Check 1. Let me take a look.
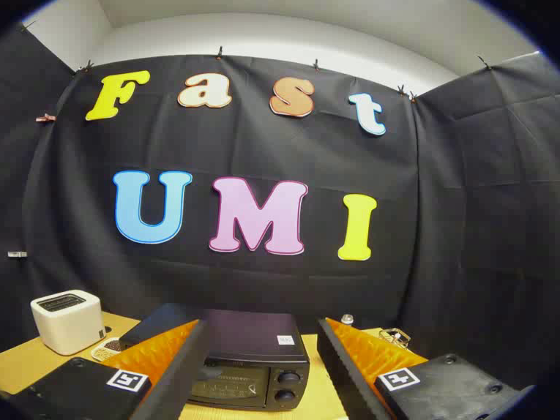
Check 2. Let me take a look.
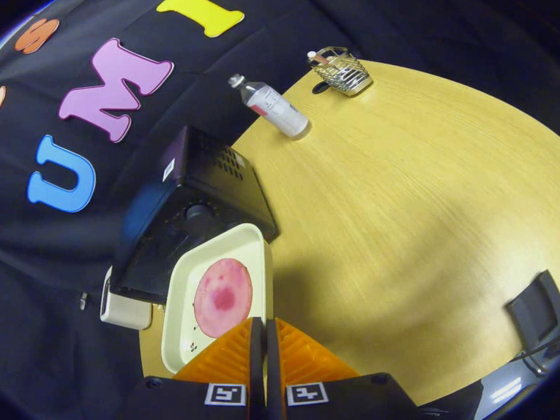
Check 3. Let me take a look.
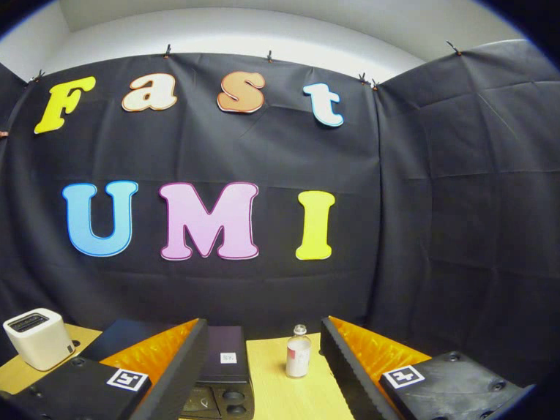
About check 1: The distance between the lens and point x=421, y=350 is 812 mm.
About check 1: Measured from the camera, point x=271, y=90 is 967 mm away.
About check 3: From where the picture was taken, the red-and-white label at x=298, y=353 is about 474 mm away.
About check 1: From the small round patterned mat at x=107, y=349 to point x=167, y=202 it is 623 mm.
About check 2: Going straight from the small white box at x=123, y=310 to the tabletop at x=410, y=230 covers 747 mm.
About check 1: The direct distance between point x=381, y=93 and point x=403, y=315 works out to 1358 mm.
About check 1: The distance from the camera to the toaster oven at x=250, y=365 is 293 mm.
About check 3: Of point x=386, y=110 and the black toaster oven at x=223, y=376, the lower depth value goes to the black toaster oven at x=223, y=376.
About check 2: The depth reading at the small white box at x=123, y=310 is 539 mm.
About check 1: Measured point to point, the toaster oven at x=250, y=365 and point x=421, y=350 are 1029 mm apart.
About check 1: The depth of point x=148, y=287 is 771 mm.
